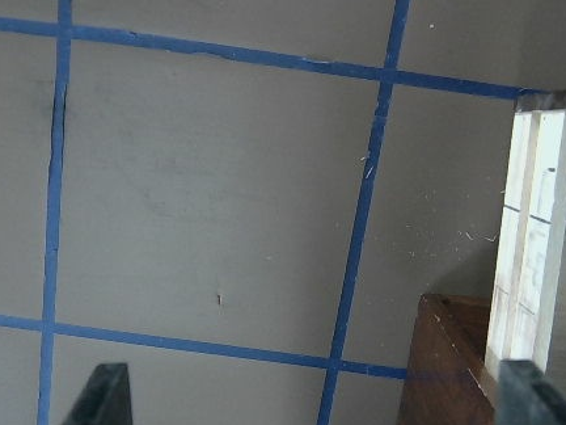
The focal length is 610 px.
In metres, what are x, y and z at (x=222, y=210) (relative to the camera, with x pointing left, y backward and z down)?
(0.047, -0.475, -0.001)

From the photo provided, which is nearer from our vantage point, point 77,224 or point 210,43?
point 210,43

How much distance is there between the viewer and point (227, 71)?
1.478ft

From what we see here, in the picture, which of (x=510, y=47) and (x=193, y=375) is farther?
(x=193, y=375)

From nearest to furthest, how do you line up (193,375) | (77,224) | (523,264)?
(523,264)
(77,224)
(193,375)

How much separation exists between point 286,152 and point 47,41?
7.56 inches

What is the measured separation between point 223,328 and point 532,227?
0.262 meters

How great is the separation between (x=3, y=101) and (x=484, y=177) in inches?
14.45

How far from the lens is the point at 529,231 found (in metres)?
0.332

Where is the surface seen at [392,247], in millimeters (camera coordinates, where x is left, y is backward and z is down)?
(-86, -484, 27)

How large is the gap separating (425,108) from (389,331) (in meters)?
0.180

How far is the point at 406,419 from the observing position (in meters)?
0.491

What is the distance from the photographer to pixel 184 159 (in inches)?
18.33

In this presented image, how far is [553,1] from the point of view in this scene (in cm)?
44.2

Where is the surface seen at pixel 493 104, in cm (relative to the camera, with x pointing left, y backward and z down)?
(-15.6, -45.8, -8.0)

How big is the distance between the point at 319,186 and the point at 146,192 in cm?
13.3

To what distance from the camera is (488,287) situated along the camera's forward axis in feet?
1.616

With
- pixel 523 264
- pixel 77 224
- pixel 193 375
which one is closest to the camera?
pixel 523 264

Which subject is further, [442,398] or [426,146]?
[426,146]

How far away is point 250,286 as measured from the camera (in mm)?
490

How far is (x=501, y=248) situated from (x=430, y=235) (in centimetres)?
11.1

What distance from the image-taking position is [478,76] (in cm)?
45.4

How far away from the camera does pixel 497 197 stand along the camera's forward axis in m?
0.475
